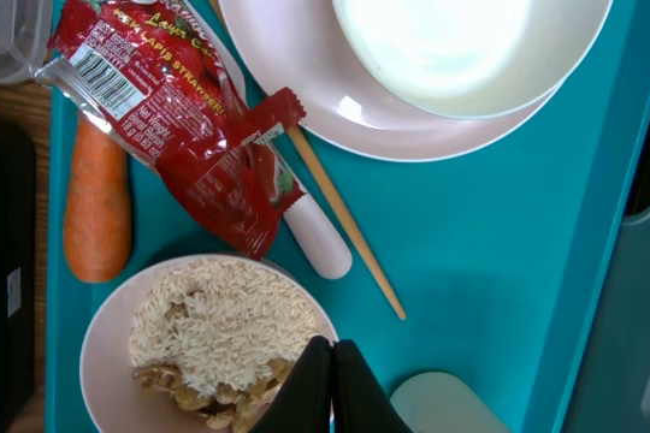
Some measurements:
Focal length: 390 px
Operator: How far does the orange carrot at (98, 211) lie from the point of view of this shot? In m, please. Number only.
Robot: 0.183
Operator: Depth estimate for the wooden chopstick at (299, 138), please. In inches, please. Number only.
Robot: 8.0
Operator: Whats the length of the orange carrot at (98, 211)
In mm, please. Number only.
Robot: 74
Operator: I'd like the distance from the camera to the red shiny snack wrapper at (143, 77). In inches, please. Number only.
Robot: 6.8
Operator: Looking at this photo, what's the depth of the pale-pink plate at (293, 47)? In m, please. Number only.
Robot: 0.191
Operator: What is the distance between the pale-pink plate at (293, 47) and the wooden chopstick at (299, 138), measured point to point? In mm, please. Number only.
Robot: 44
